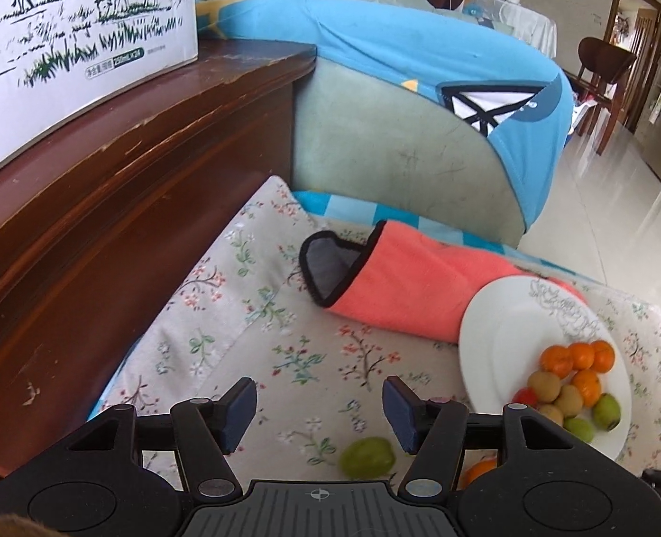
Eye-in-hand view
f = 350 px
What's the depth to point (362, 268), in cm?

29.2

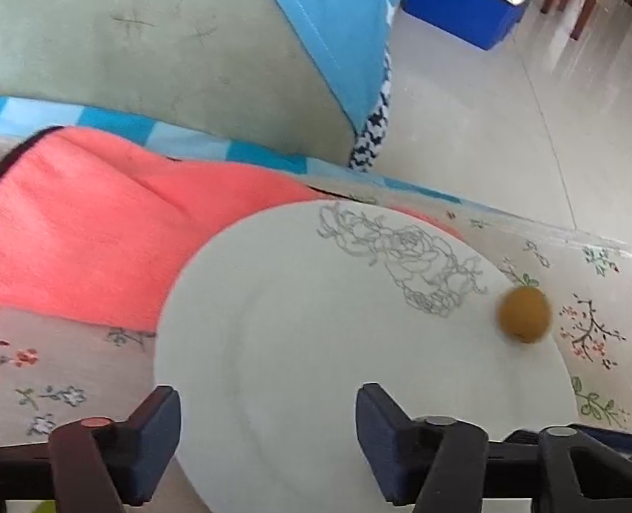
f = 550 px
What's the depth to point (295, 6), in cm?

31.5

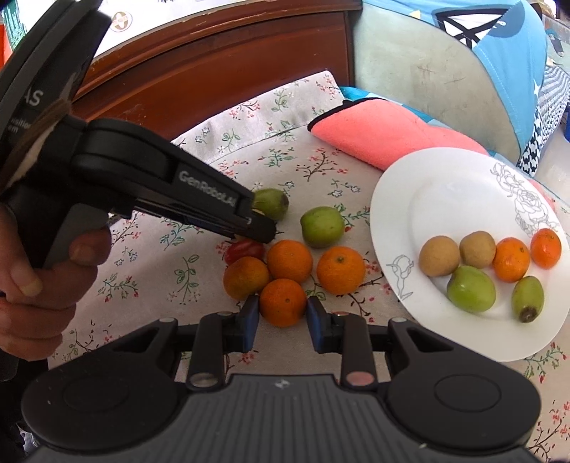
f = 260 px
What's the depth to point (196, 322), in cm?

18.0

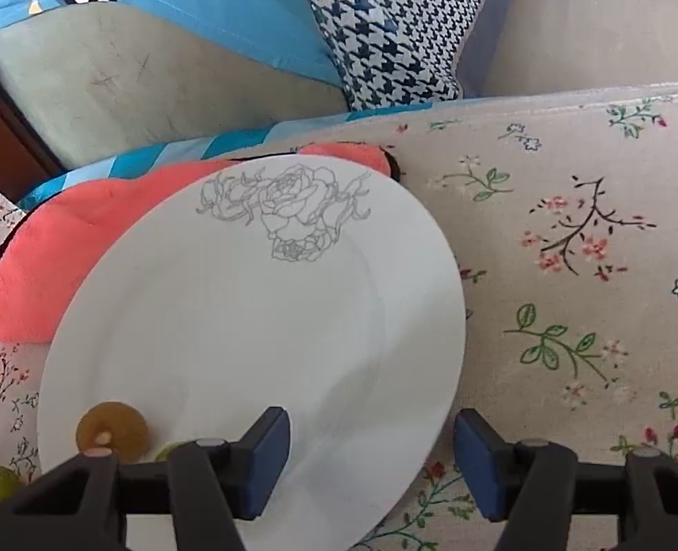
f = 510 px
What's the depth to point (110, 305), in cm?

25.3

